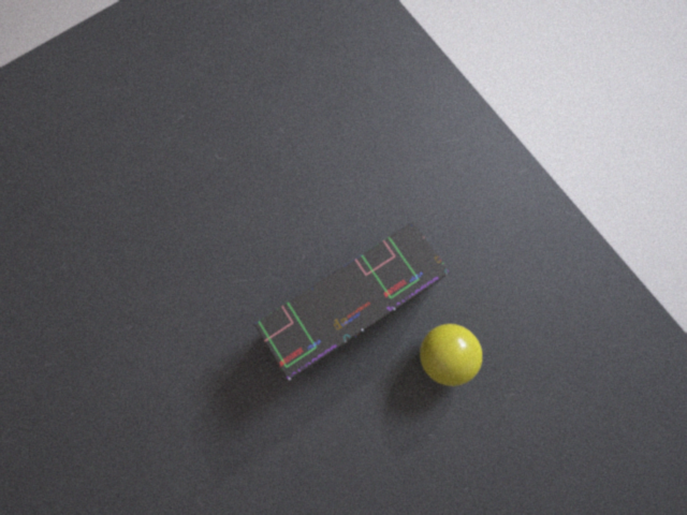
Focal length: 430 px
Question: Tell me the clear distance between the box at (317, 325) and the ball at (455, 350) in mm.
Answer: ~26 millimetres

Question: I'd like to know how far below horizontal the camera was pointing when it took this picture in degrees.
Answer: ~78 deg

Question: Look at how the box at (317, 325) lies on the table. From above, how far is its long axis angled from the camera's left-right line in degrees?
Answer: ~33 deg

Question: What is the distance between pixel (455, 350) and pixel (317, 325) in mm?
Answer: ~93 millimetres

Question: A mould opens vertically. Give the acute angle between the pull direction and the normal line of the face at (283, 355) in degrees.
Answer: ~0 deg

